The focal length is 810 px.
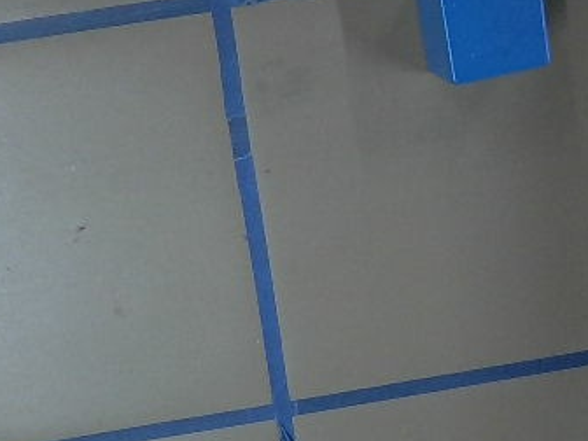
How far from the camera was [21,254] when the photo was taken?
44.4cm

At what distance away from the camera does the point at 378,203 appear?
17.74 inches

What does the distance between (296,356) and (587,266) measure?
0.579ft

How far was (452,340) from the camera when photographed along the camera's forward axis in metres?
0.479

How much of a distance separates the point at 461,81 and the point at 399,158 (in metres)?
0.071

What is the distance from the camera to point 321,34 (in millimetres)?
420

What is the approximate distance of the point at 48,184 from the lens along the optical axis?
0.434 meters

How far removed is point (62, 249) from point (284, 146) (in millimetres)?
134

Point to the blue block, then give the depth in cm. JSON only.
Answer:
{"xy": [483, 21], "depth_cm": 37.6}

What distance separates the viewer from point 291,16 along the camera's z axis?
0.417 meters

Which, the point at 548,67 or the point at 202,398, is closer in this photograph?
the point at 548,67

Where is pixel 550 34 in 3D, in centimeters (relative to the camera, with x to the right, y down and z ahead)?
(13.8, -10.0, 42.9)

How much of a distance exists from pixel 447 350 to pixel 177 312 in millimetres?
159

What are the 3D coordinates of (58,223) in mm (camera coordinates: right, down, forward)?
(-128, 1, 440)

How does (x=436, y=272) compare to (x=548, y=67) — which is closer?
(x=548, y=67)

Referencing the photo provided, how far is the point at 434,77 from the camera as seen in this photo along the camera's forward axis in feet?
1.416

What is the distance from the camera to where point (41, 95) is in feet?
1.375
